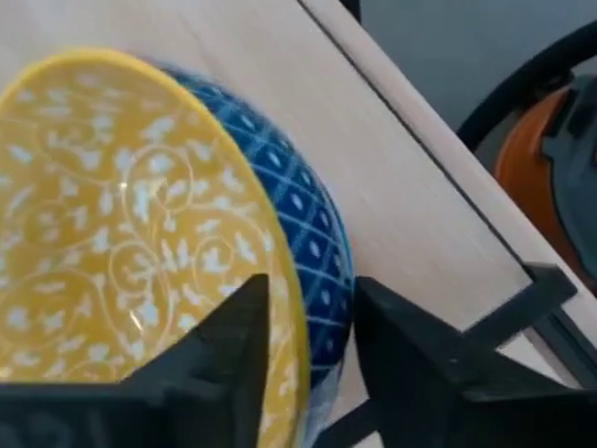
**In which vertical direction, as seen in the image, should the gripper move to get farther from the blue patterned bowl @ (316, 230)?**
Down

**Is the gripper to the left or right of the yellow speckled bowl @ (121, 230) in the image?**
Right

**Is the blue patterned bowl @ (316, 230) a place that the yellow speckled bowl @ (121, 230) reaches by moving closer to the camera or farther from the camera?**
Closer

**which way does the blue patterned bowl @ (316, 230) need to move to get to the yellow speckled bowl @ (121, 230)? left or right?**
Left

